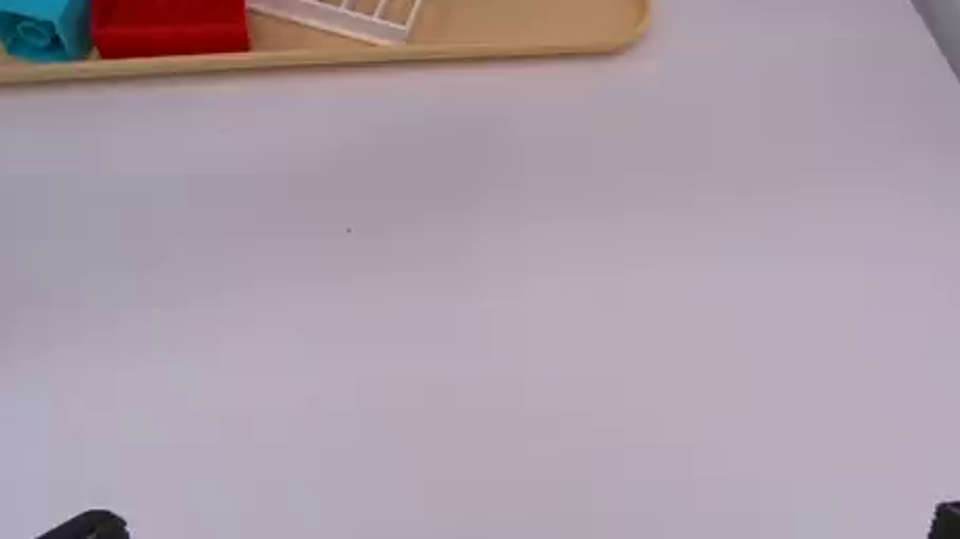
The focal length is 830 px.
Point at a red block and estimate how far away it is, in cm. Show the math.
Pixel: (146, 17)
Endpoints: (94, 19), (244, 11)
Size in pixels = sqrt((244 - 94)**2 + (19 - 11)**2) = 150 px
Actual size ~ 6.2 cm
Depth = focal length * actual size / size in pixels = 830 * 6.2 / 150 = 34.3 cm
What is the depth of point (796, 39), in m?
0.462
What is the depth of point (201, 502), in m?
0.288
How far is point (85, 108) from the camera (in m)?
0.360
